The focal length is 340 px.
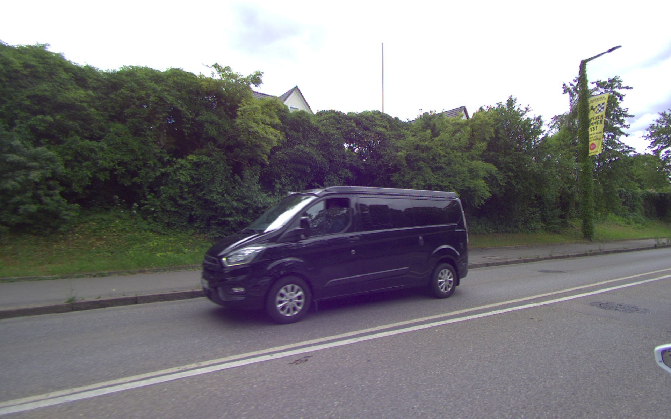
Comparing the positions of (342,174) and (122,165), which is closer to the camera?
(122,165)

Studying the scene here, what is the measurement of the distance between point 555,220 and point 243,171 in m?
22.3

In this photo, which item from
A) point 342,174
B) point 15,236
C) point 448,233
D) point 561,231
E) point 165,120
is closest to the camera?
point 448,233

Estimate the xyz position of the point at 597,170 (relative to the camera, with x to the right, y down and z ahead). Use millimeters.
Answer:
(16572, -2535, 21959)

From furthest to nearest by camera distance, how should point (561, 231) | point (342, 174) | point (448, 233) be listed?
1. point (561, 231)
2. point (342, 174)
3. point (448, 233)

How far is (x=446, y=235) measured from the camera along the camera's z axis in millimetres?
6800

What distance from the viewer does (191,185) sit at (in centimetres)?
1117

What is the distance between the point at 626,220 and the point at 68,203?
4105 cm

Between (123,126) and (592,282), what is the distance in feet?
42.7

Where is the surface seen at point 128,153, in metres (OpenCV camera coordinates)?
(-6.09, -1.63, 9.99)

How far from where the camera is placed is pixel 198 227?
37.1ft

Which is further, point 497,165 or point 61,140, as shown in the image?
point 497,165

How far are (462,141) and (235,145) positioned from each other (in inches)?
407

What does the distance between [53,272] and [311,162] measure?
840 centimetres

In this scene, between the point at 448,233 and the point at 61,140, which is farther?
the point at 61,140

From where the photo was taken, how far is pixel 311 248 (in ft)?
17.6

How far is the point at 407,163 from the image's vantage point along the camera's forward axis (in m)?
14.5

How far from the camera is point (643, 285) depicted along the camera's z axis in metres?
7.71

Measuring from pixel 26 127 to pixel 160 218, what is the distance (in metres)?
3.94

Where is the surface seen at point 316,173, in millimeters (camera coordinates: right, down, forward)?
(-905, -1555, 14362)

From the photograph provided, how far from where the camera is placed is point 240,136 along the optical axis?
11832 mm

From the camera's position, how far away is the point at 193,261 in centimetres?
929

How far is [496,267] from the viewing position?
1075 cm
